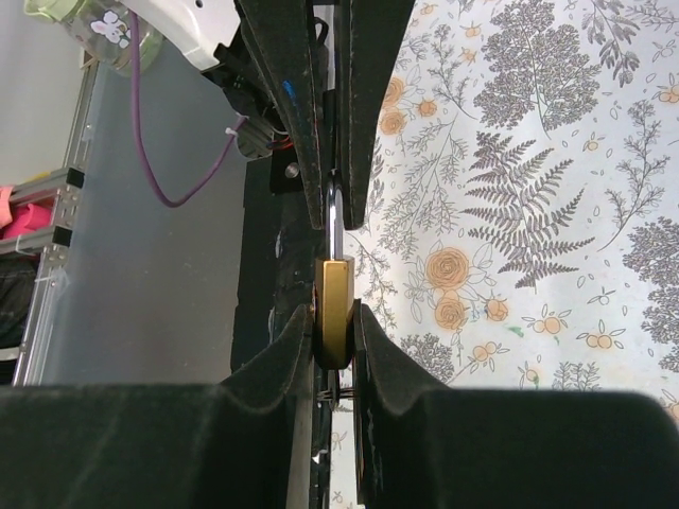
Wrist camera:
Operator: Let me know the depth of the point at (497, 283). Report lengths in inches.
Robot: Around 14.0 inches.
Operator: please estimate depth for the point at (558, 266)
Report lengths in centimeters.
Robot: Around 33.7 centimeters.
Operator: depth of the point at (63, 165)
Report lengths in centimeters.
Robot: Around 81.6 centimeters.
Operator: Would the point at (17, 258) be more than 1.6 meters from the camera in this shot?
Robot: No.
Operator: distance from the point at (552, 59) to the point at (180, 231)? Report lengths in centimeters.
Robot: Around 47.7 centimeters.
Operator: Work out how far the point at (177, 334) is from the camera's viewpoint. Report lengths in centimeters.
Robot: Around 52.1 centimeters.
